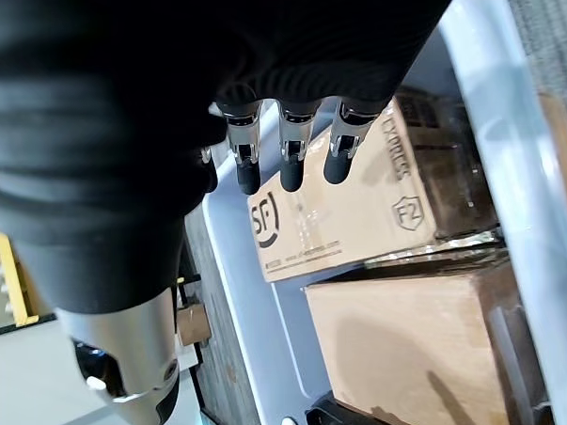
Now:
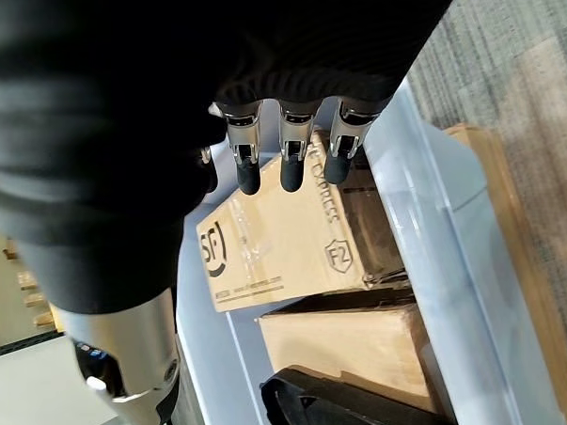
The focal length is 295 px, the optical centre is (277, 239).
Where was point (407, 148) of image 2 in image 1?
[507, 81]
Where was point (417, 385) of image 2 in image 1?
[481, 348]
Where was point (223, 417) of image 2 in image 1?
[268, 383]
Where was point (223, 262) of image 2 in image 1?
[275, 232]
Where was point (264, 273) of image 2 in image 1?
[320, 238]
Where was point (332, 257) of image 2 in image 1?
[400, 215]
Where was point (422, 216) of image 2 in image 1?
[520, 154]
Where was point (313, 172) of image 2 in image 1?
[382, 129]
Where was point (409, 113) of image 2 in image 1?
[509, 46]
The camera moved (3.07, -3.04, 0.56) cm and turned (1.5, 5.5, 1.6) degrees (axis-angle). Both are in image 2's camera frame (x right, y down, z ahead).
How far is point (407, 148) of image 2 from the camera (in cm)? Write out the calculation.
In image 1: (507, 81)
Lens distortion: small
Corrected for the turn = (507, 81) rotated by (-1.5, -5.5, -1.6) degrees = (458, 95)
Shift in y = 95 - 148 = -53 px
Pixels from centre = 95 - 239 = -144 px
Depth = (focal length · move down - pixels from centre · move ahead) / shift = (295 · (-3.04) - (-144) · 0.56) / (-53) = (-896.8 - (-80.64)) / (-53) = -816.16 / (-53) = 15.4 cm
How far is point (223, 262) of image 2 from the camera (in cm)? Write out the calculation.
In image 1: (275, 232)
Lens distortion: small
Corrected for the turn = (275, 232) rotated by (-1.5, -5.5, -1.6) degrees = (246, 240)
Shift in x = 246 - 223 = 23 px
Pixels from centre = 246 - 277 = -31 px
Depth = (focal length · move right - pixels from centre · move ahead) / shift = (295 · 3.07 - (-31) · 0.56) / 23 = (905.65 - (-17.36)) / 23 = 923.01 / 23 = 40.1 cm
